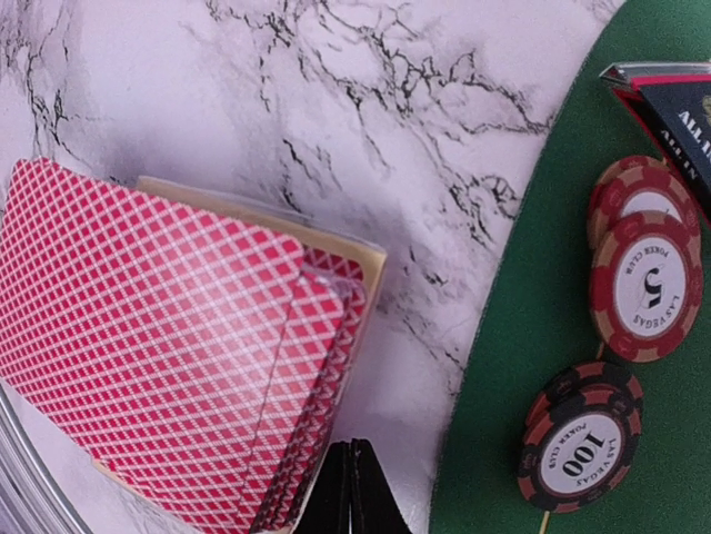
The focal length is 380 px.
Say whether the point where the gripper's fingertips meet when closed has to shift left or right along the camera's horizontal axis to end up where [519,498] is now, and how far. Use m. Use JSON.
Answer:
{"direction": "right", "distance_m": 0.051}

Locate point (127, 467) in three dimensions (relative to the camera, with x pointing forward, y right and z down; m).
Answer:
(0.068, -0.050, 0.046)

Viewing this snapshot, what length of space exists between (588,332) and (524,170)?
0.05 m

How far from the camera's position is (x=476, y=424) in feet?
0.31

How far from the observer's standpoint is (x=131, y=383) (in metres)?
0.07

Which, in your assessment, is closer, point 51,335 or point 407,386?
point 51,335

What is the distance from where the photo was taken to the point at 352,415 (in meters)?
0.10

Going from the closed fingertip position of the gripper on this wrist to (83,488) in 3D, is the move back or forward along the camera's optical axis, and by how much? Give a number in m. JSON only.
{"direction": "forward", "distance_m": 0.021}

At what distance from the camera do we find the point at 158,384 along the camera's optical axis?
66mm

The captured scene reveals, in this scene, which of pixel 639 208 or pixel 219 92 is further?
pixel 219 92

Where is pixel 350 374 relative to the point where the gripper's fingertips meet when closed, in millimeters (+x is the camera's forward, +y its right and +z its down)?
(5, 0, -23)

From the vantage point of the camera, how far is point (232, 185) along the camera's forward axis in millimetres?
102

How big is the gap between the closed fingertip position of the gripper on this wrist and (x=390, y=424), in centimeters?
1.4

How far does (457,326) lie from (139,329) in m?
0.07

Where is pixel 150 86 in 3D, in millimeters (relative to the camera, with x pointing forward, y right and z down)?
(105, -64, -58)

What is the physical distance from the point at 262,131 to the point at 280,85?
15 mm

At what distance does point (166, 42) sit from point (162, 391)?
0.11 meters

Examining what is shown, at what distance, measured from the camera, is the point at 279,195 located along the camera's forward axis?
0.328 ft

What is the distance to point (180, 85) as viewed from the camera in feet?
0.34

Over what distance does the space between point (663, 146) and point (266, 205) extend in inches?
4.61

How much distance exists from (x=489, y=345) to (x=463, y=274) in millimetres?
20

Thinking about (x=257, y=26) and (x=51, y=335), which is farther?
(x=257, y=26)

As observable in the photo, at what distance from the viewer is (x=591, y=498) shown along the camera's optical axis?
0.08 meters

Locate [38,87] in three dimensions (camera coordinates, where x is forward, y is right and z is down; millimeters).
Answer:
(112, -130, -74)

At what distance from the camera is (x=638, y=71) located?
0.08 metres
